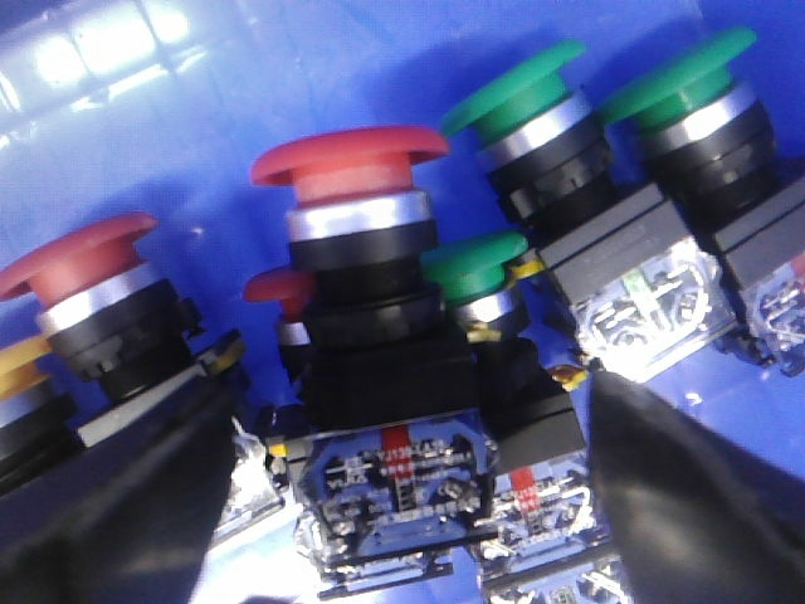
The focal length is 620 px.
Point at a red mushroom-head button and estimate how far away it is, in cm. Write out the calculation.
Location: (365, 162)
Opposite edges: (252, 181), (448, 148)
Span in pixels = sqrt((448 - 252)**2 + (181 - 148)**2) = 199 px
True span ~ 3.7 cm
Depth = focal length * true span / span in pixels = 620 * 3.7 / 199 = 11.5 cm
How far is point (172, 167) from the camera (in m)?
0.16
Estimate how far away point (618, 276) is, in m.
0.14
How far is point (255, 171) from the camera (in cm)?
11.4
